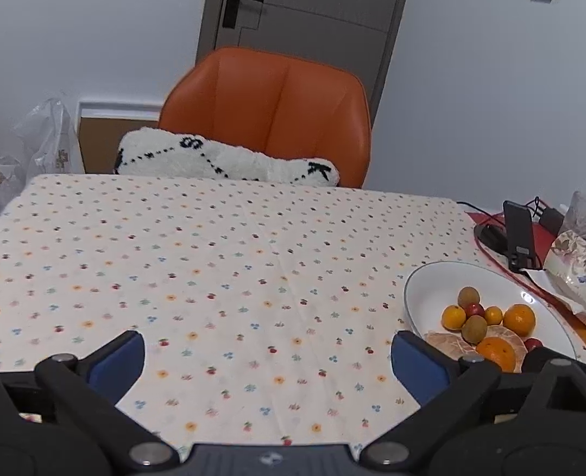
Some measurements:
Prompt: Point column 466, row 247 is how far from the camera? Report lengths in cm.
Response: Roughly 56.9 centimetres.

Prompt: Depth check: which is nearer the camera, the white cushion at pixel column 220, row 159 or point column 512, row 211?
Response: Point column 512, row 211 is closest.

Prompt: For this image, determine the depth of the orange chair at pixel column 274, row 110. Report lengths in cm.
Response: I'd estimate 90.0 centimetres.

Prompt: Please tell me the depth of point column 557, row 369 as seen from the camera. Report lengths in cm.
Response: The depth is 8.2 centimetres.

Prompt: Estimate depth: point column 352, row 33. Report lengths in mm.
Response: It's 1667 millimetres away.

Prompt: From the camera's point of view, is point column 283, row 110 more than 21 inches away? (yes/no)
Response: Yes.

